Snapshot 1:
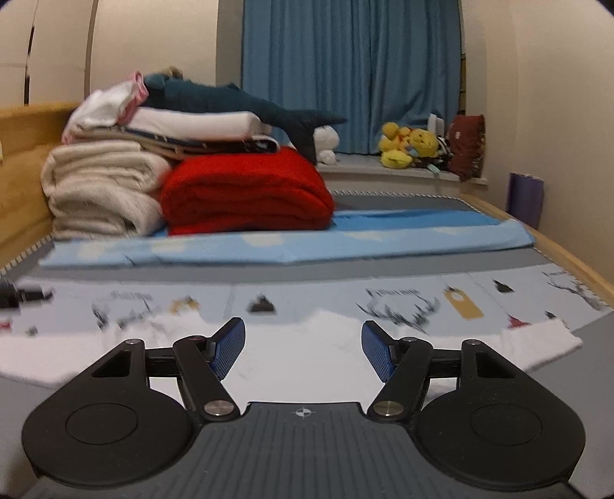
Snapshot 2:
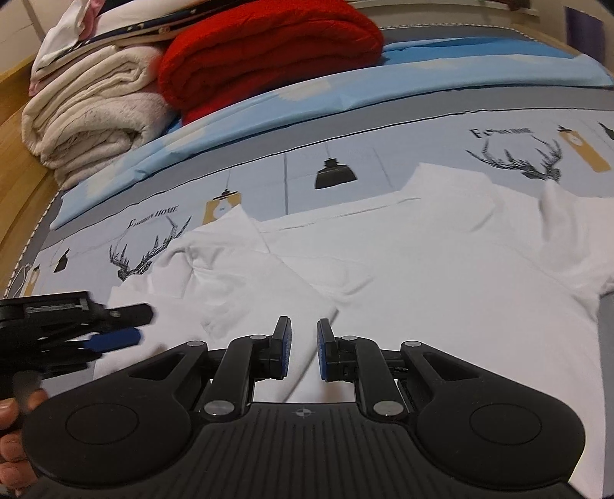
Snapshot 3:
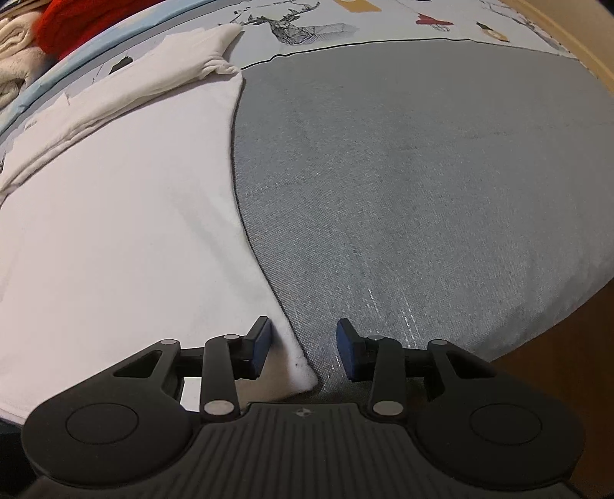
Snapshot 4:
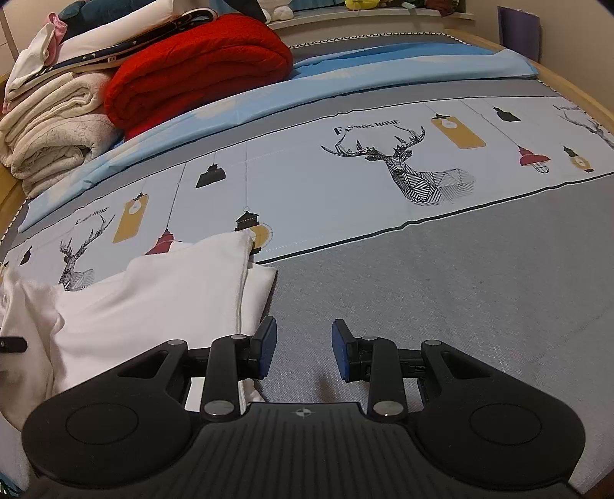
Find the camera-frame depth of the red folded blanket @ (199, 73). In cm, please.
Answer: Approximately 63.7 centimeters.
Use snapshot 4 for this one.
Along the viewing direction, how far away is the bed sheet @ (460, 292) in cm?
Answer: The depth is 25.4 centimeters.
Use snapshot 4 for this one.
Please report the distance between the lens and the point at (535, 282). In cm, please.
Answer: 23.6 centimeters or so.
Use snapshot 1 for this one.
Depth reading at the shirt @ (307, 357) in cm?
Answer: Approximately 45.7 centimeters.
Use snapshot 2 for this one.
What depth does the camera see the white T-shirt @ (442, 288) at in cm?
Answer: Around 24.6 centimeters.
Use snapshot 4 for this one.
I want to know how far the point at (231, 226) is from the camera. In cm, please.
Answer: Approximately 38.4 centimeters.
